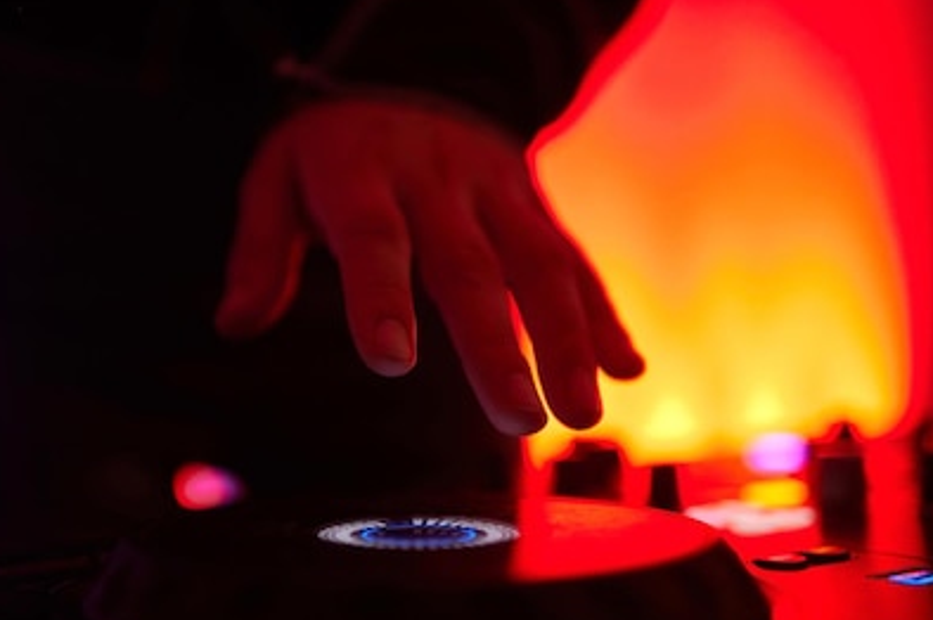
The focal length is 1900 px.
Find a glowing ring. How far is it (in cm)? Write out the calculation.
Position in the image: (417, 533)
Endpoints: (318, 533), (517, 531)
Size in the image = sqrt((517 - 318)^2 + (533 - 531)^2) = 199 px
Actual size: about 5.8 cm
Distance = focal length * actual size / size in the image = 1900 * 5.8 / 199 = 55.4 cm
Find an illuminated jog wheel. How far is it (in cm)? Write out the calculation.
Position in the image: (427, 583)
Endpoints: (95, 588), (758, 588)
Size in the image = 758 - 95 = 663 px
Actual size: about 17.0 cm
Distance = focal length * actual size / size in the image = 1900 * 17.0 / 663 = 48.7 cm
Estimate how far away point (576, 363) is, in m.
0.650
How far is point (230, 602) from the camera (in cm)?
48.3
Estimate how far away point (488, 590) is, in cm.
47.1
